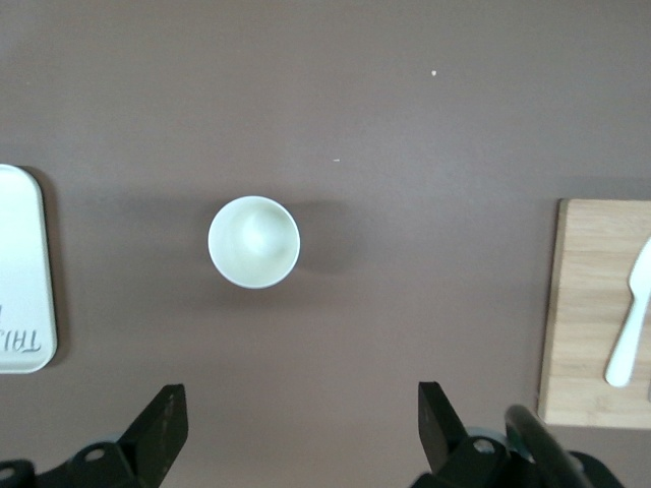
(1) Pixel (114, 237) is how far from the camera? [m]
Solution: 0.411 metres.
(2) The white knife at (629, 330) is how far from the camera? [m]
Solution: 0.390 metres.
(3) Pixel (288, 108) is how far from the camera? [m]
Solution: 0.391 metres.
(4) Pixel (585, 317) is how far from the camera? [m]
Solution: 0.395 metres.
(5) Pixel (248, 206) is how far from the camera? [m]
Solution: 0.348 metres.
